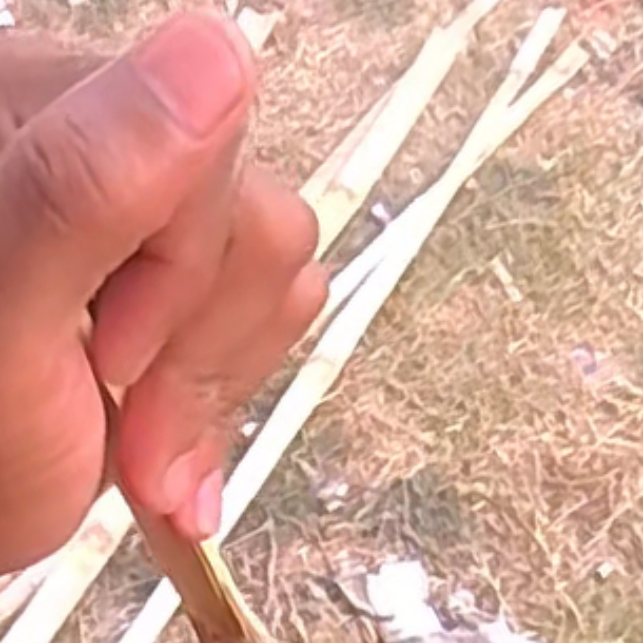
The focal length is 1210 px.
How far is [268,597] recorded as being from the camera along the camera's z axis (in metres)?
0.790

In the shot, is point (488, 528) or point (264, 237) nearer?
point (264, 237)

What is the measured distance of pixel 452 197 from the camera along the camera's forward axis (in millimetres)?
1045

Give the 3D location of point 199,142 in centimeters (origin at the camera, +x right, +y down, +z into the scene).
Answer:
(-1.5, -2.2, 15.5)

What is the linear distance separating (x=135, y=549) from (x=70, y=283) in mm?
678

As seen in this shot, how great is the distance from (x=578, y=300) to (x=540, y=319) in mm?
39

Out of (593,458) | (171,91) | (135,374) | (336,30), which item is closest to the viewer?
(171,91)

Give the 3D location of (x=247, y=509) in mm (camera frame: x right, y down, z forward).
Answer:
(-51, 130, 829)

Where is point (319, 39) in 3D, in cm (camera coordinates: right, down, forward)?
(-0.3, -26.1, 118.4)

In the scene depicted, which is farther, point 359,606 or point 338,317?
point 338,317

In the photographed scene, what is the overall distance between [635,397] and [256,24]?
20.35 inches

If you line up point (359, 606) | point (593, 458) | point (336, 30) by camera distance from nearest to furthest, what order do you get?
point (359, 606), point (593, 458), point (336, 30)

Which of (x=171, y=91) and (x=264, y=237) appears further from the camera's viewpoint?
(x=264, y=237)

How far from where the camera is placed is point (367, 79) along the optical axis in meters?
1.135

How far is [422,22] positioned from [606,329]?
39.2 centimetres

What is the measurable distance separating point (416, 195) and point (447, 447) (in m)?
0.258

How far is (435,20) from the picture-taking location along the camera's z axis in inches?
47.15

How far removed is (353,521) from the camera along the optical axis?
0.835 meters

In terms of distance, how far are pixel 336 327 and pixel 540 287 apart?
0.591 ft

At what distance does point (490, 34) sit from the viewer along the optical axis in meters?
1.194

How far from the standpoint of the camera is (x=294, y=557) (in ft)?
2.668

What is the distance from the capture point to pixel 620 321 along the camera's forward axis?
38.28 inches

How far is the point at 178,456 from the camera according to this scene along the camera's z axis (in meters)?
0.195
